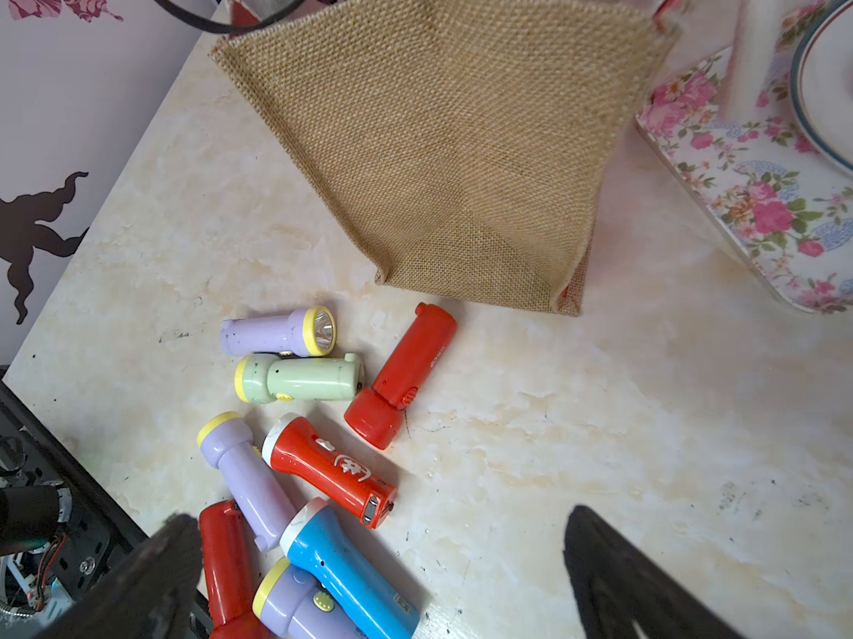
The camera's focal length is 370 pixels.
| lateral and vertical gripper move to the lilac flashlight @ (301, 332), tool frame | Left 78 mm and down 77 mm |
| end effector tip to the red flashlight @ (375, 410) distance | 214 mm |
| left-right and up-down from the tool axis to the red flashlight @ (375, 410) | Left 7 mm and down 112 mm |
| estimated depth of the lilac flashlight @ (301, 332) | 350 mm |
